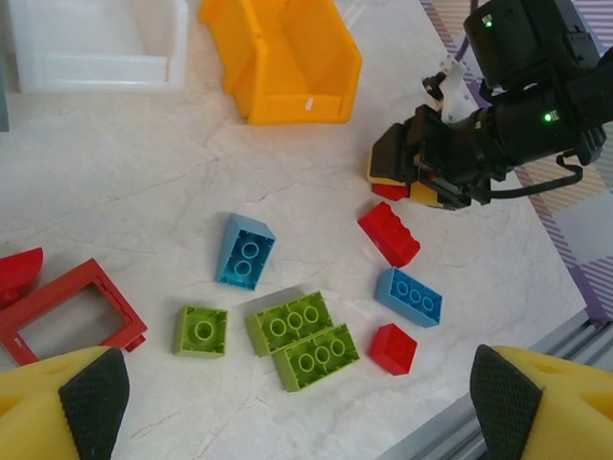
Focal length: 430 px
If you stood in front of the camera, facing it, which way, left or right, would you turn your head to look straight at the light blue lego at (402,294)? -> Left.
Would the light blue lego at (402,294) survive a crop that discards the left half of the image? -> Yes.
